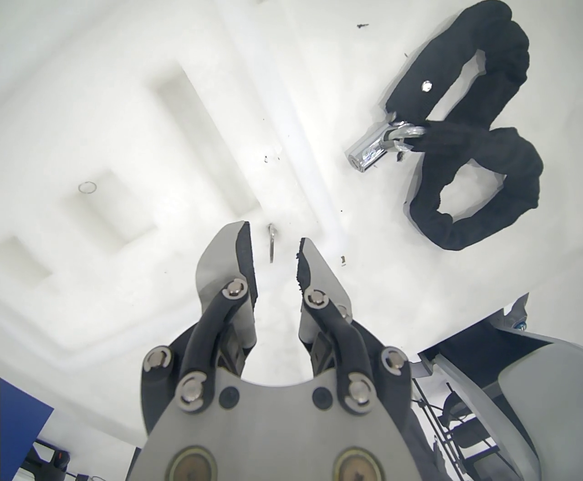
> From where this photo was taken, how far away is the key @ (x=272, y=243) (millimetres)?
It's 167 mm away.
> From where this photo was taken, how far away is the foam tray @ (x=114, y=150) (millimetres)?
It's 127 mm away.
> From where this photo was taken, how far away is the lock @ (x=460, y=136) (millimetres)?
It's 131 mm away.
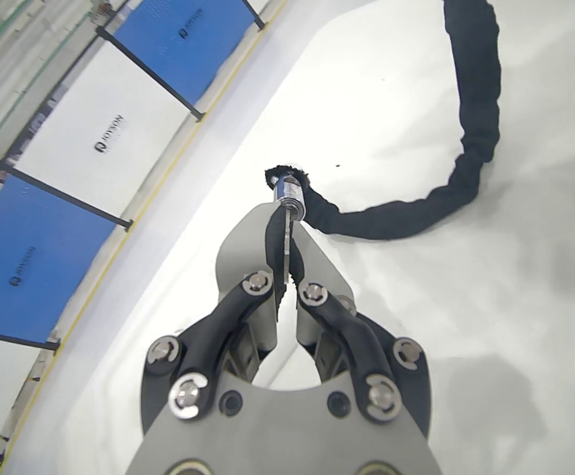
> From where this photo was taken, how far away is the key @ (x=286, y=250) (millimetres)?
It's 116 mm away.
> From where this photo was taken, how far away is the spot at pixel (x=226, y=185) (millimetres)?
It's 454 mm away.
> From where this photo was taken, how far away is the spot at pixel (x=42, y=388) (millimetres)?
It's 2032 mm away.
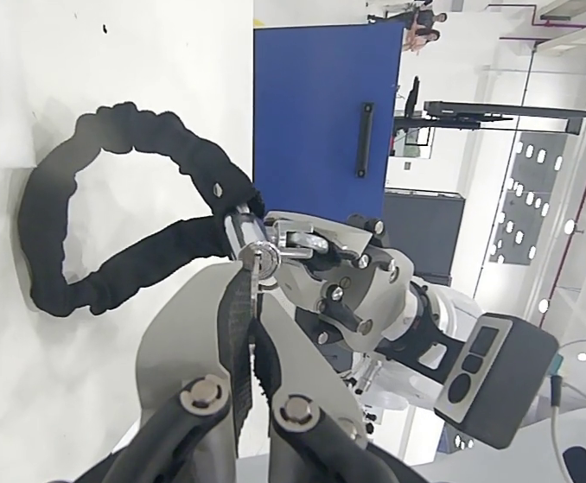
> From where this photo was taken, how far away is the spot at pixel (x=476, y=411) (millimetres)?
It's 216 mm away.
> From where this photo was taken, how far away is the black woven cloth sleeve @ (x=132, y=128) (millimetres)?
It's 237 mm away.
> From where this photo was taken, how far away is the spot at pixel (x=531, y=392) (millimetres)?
It's 215 mm away.
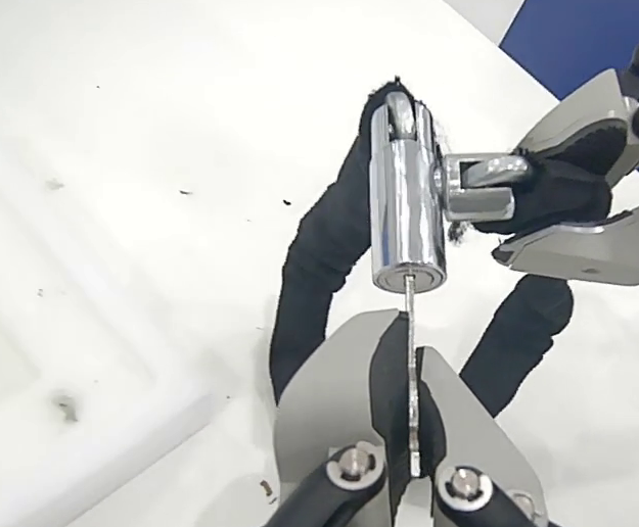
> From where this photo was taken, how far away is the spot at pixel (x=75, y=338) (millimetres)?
It's 224 mm away.
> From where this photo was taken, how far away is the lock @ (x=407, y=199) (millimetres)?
It's 122 mm away.
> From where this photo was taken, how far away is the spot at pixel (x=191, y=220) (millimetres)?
It's 320 mm away.
